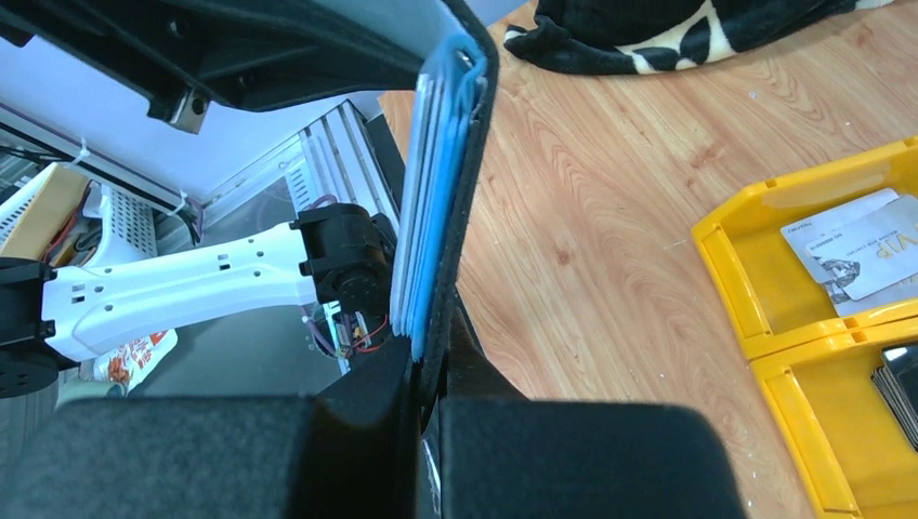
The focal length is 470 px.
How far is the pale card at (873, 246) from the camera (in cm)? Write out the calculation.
Physical span ≈ 5.5 cm
Endpoints: (859, 218), (892, 284)
Apparent span = sqrt((892 - 859)^2 + (284 - 218)^2) = 74 px
Depth = focal length * physical span / apparent span = 470 * 5.5 / 74 = 34.9 cm
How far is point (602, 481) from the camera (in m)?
0.030
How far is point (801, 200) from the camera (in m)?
0.368
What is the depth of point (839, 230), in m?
0.371
